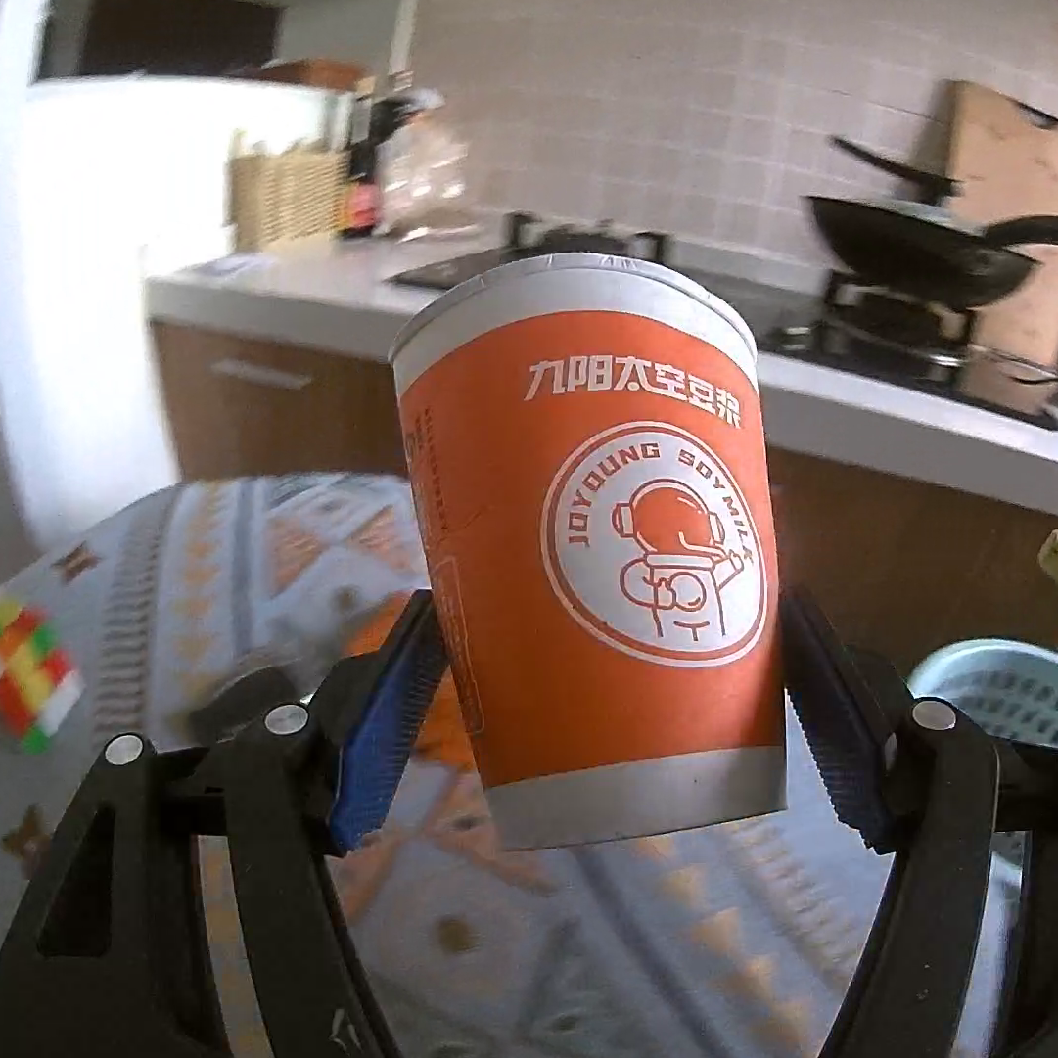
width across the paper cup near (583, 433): 5.9 cm
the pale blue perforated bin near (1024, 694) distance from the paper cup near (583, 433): 57.7 cm
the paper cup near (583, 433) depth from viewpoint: 9.2 cm
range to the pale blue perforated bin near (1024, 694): 44.1 cm
